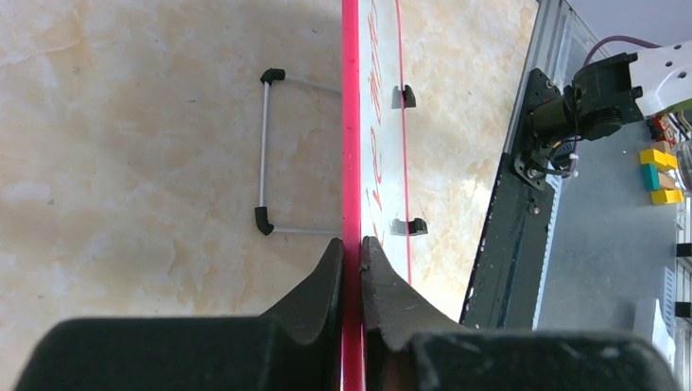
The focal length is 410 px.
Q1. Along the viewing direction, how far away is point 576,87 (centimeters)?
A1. 52.3 cm

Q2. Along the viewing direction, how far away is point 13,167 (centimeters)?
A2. 27.8 cm

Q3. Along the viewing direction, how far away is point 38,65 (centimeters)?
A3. 29.7 cm

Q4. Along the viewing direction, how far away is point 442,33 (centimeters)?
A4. 54.6 cm

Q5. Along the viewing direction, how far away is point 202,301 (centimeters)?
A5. 32.5 cm

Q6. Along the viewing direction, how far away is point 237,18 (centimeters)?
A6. 38.7 cm

